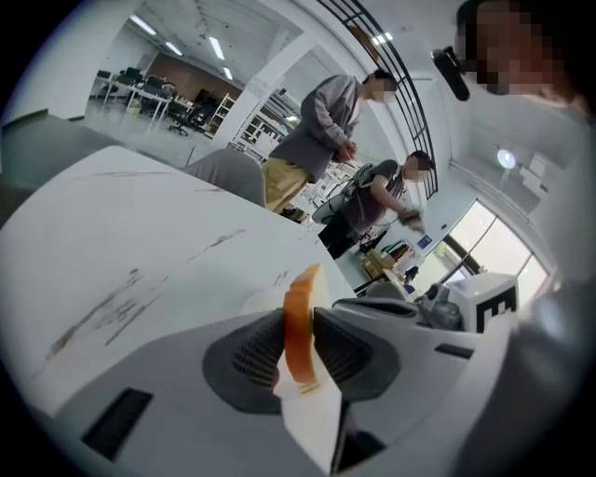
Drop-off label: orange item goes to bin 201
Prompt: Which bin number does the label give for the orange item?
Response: The label says the orange item goes to bin 201.

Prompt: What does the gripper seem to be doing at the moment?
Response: It seems to be holding an orange object between its two dark jaws.

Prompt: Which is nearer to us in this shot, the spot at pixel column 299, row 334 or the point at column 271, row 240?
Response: the spot at pixel column 299, row 334

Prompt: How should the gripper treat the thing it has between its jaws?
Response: Hold it gently but steadily so that it doesn't get crushed or slip out.

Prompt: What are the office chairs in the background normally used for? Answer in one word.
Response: Sitting

